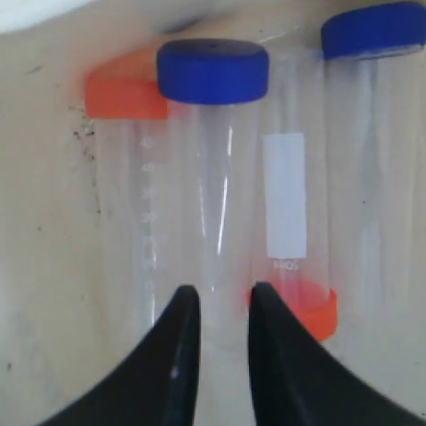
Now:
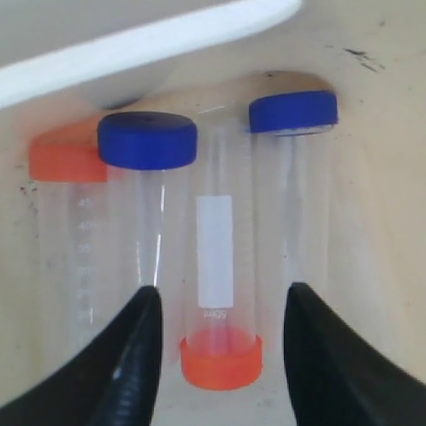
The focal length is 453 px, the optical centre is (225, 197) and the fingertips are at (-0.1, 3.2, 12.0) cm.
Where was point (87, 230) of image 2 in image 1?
[150, 173]
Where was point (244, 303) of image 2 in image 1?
[318, 253]
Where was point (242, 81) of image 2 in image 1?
out of view
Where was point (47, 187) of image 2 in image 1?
[106, 127]
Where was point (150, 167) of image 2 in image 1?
[216, 102]
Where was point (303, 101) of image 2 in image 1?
[389, 16]
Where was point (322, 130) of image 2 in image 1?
[409, 51]
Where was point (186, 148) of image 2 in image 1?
[255, 80]
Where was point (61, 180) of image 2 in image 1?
[120, 117]
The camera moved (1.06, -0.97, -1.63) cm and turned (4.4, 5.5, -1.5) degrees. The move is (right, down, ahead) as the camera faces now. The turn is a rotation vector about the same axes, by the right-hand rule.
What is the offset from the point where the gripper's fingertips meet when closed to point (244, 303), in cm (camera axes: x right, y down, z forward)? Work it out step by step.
Match in image 1: (318, 253)
Lens distortion: small
Corrected for the turn = (318, 253) rotated by (-4.4, -5.5, 1.5) degrees = (272, 290)
Parallax in x = 272 - 244 = 28 px
Pixels from centre = 272 - 225 = 47 px
Depth = (focal length · move right - pixels from centre · move ahead) / parallax = (453 · 1.06 - 47 · (-1.63)) / 28 = (480.18 - (-76.61)) / 28 = 556.79 / 28 = 19.9 cm
Right of the camera = (x - centre x) · depth / focal length = (244 - 225) · 19.9 / 453 = 0.8 cm
Down from the camera = (y - centre y) · depth / focal length = (303 - 197) · 19.9 / 453 = 4.7 cm
Offset = (right, down, depth) - fingertips = (0.8, 4.7, 19.9) - (-0.1, 3.2, 12.0) = (0.9, 1.5, 7.9) cm
Between the fingers? no
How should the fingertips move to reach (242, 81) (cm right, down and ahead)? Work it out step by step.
Match in image 1: out of view, so can't triangulate
Depth ≈ 17.6 cm
Right of the camera = (x - centre x) · depth / focal length = (242 - 225) · 17.6 / 453 = 0.7 cm
Down from the camera = (y - centre y) · depth / focal length = (81 - 197) · 17.6 / 453 = -4.5 cm
Offset = (right, down, depth) - fingertips = (0.7, -4.5, 17.6) - (-0.1, 3.2, 12.0) = (0.8, -7.7, 5.6) cm
Between the fingers? no
